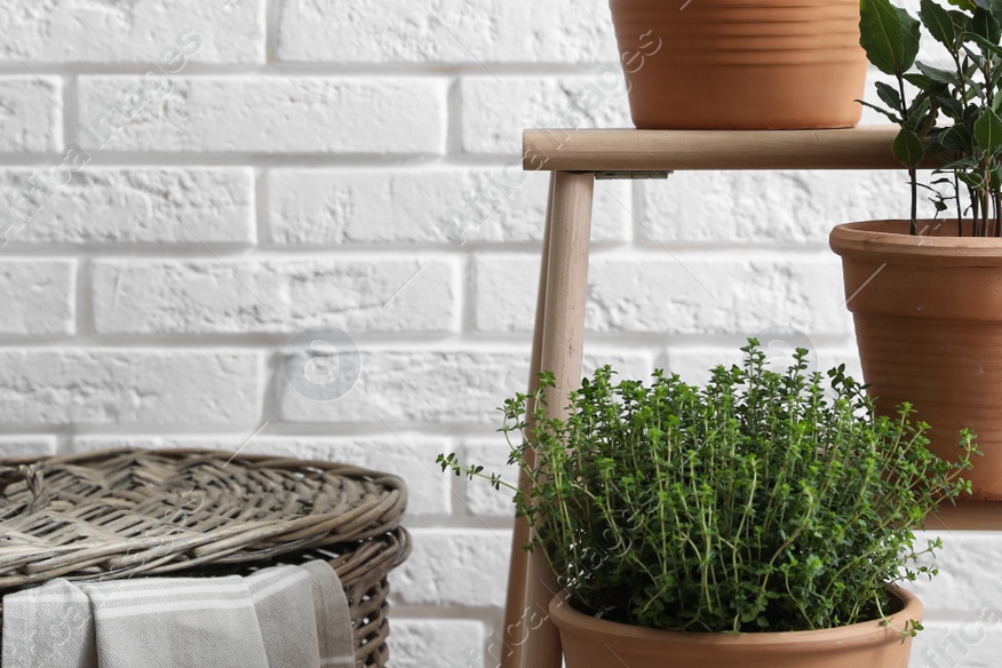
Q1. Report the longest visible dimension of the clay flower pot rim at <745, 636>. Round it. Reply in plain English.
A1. The span of the clay flower pot rim at <745, 636> along its longest direction is 15 centimeters.

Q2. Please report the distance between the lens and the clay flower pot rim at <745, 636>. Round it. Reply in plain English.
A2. The scene depth at the clay flower pot rim at <745, 636> is 94 centimeters.

